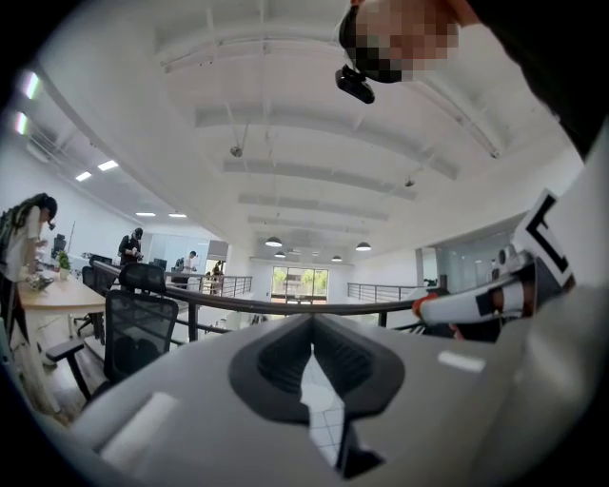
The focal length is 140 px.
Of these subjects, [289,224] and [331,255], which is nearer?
[289,224]

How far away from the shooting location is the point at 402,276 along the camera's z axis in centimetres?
432.5

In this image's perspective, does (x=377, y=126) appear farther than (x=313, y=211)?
No

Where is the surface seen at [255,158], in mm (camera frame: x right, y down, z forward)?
(-1204, -1997, 2954)

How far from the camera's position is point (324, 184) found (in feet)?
12.40

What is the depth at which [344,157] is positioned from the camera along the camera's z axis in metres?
2.83

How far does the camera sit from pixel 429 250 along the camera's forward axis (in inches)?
174.07

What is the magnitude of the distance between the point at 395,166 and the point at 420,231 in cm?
224.6

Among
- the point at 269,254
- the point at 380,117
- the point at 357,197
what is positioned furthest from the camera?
the point at 269,254

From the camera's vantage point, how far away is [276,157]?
2.94 m

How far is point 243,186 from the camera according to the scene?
3.97m

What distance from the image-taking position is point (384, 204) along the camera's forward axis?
445.9 cm

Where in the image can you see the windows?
(298, 282)

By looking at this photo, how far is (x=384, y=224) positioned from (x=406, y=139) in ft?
12.99

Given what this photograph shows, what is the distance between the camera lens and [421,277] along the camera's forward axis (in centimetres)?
380.4

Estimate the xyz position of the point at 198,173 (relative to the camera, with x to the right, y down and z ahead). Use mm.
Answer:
(-2295, -1485, 2426)

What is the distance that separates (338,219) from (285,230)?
2440mm

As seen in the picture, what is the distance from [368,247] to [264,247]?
4830 mm
